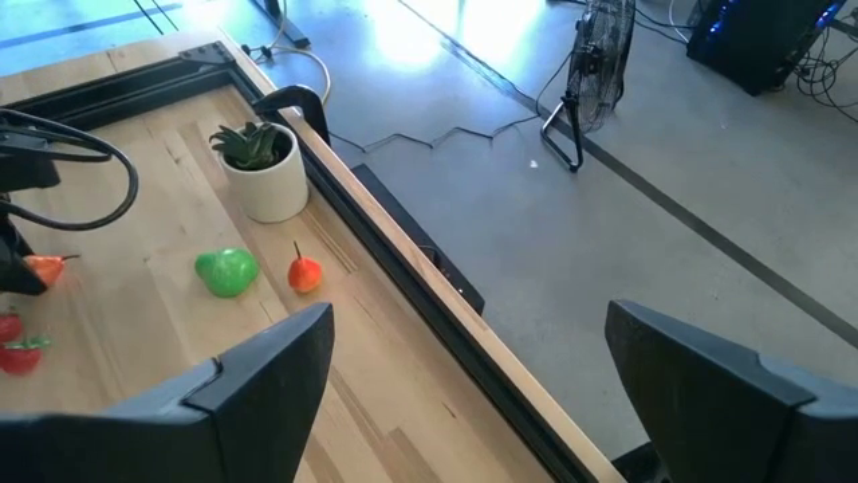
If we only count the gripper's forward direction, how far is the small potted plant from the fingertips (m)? approximately 0.329 m
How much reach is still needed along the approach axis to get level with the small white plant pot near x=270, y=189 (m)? approximately 0.320 m
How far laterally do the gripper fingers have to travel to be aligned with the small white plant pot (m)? 0.175 m left
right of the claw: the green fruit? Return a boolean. false
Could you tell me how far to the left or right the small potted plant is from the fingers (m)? 0.185 m left
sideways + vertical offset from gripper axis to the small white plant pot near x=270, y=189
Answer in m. 0.175 m left and 0.046 m down
